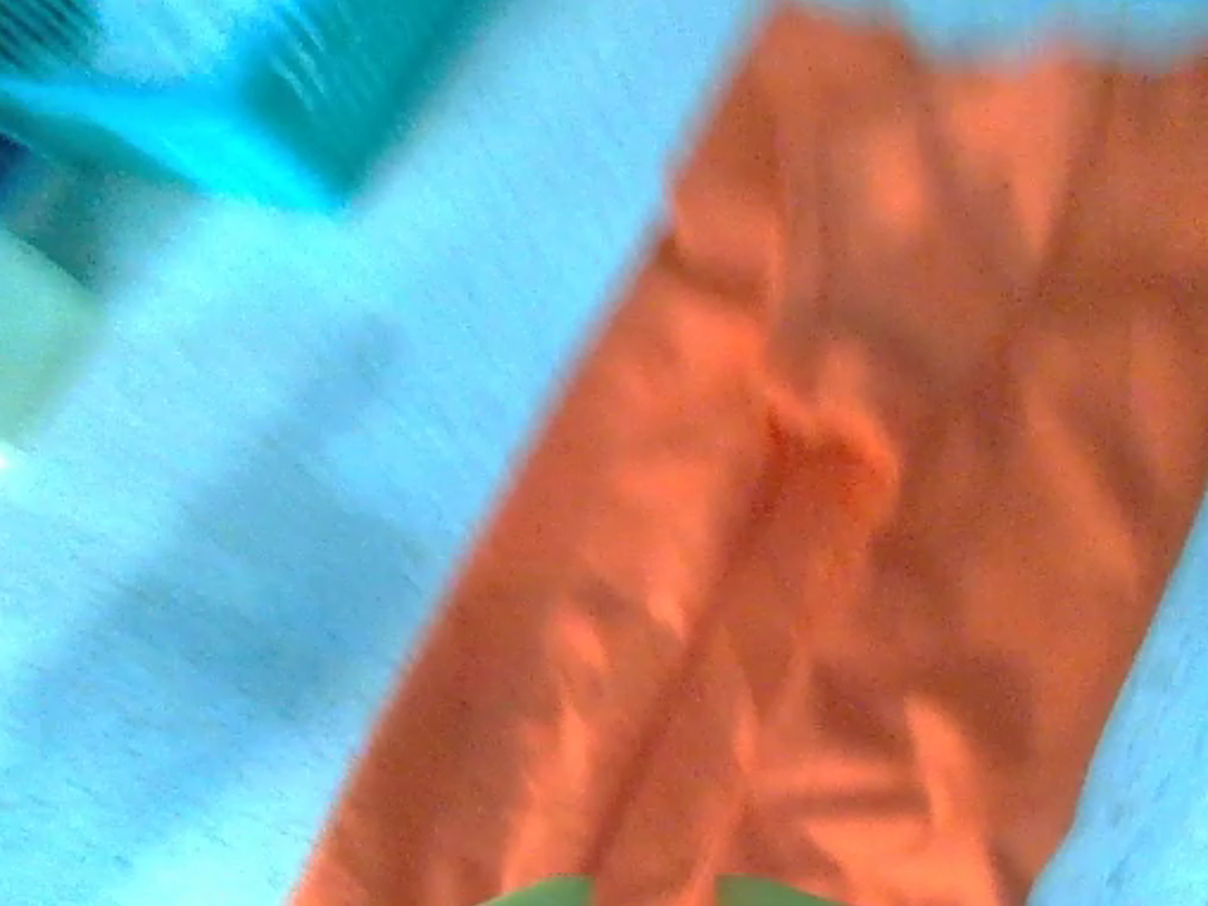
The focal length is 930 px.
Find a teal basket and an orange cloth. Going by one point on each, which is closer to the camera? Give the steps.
Teal basket: pixel (260, 98), depth: about 39.7 cm
Orange cloth: pixel (797, 609), depth: about 31.2 cm
Depths: 31.2 < 39.7
Answer: orange cloth
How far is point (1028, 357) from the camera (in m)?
0.318
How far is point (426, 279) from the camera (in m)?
0.445
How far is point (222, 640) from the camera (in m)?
0.407
